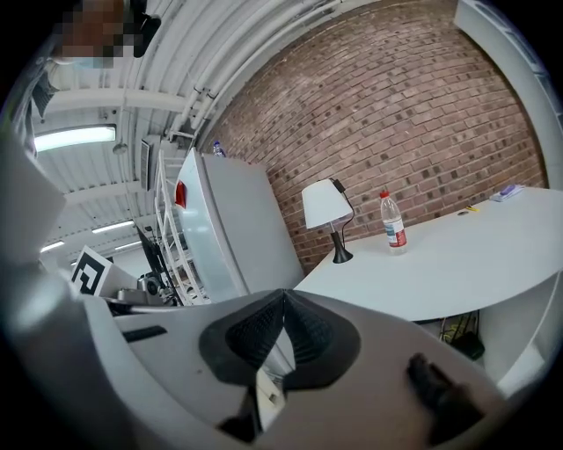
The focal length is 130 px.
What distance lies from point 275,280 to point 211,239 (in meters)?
0.438

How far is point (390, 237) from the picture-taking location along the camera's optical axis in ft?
1.307

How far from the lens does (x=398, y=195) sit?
62.1 cm

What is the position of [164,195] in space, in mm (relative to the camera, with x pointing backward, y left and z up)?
(-867, 972, 222)

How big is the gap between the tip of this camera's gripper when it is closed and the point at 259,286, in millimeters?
635

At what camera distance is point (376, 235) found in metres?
0.732

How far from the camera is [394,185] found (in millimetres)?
622

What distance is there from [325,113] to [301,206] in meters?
0.686

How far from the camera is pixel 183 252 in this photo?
0.879 meters

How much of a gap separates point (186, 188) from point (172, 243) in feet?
4.658

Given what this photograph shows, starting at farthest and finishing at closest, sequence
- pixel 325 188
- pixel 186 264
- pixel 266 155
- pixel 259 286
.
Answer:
pixel 266 155, pixel 186 264, pixel 259 286, pixel 325 188

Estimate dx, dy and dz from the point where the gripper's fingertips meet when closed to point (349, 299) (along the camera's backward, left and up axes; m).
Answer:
(-0.211, -0.189, -0.159)

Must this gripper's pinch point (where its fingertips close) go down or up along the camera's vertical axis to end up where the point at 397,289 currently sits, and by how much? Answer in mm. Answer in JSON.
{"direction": "down", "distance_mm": 117}

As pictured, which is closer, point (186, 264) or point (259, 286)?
point (259, 286)

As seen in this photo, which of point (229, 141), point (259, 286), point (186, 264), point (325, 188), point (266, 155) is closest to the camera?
point (325, 188)

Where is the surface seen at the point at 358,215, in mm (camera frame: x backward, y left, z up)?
(-774, -468, 44)

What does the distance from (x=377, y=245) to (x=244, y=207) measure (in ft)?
2.400

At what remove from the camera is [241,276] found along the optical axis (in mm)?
602

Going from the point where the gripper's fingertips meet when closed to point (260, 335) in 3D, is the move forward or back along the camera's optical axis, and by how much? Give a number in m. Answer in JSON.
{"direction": "back", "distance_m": 0.037}

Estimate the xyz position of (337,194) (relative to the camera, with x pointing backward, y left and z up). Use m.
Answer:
(-0.527, -0.222, 0.117)

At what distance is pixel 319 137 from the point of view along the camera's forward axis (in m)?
0.806

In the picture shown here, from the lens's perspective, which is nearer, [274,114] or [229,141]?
[274,114]

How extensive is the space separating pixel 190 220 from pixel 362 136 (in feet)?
3.807

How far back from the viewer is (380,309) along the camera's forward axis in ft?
0.752

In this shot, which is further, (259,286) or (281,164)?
(281,164)

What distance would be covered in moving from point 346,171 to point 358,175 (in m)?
0.080

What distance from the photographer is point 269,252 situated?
801 mm
